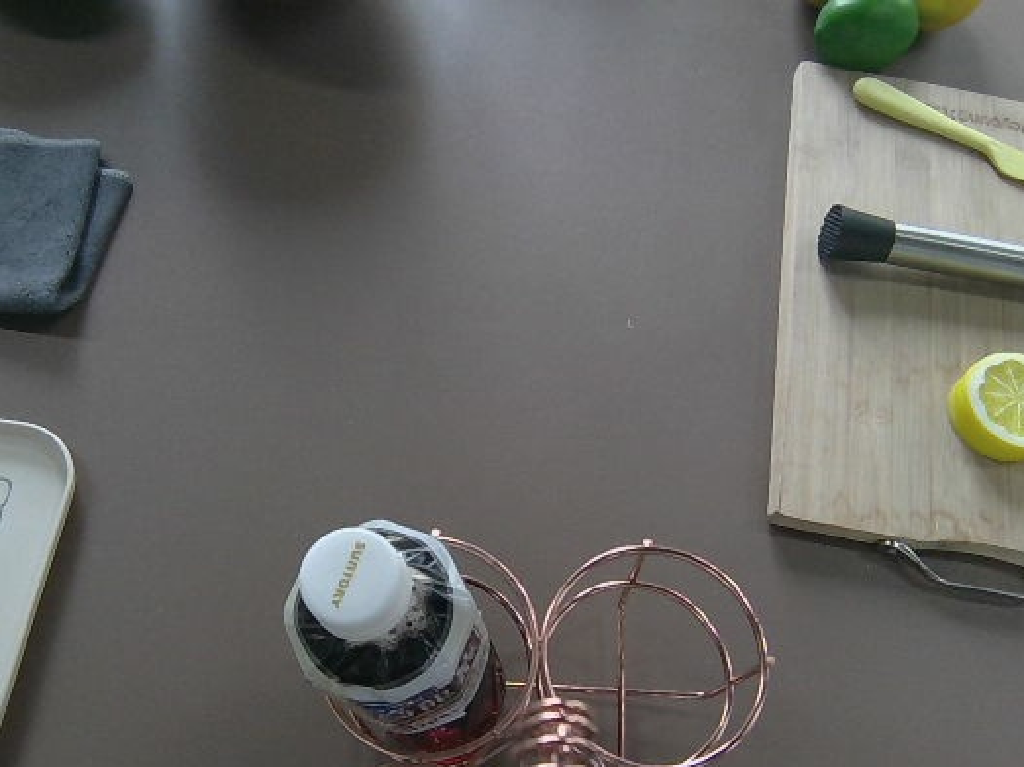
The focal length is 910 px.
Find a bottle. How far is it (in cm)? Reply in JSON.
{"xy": [383, 618], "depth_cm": 27.4}
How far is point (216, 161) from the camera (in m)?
0.571
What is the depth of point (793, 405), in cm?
51.8
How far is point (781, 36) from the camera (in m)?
0.636
